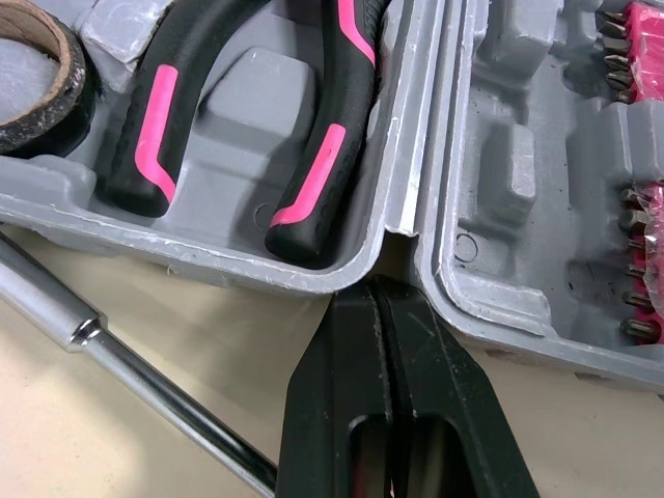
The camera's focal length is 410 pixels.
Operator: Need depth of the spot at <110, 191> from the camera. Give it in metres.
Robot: 0.083m
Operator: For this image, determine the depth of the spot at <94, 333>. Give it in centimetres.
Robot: 8.2cm
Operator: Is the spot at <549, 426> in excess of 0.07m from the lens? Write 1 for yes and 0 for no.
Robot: 1
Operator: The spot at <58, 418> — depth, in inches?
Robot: 3.2in
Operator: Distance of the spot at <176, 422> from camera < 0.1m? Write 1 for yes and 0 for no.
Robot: 1
